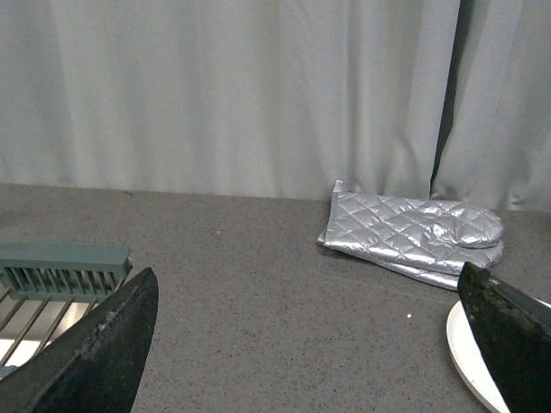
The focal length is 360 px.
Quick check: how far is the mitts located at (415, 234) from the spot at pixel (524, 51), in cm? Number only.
31.3

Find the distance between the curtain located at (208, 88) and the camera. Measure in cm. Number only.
56.5

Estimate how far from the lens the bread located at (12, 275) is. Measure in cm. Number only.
Not in the image

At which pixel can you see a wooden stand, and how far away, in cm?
No wooden stand in this image

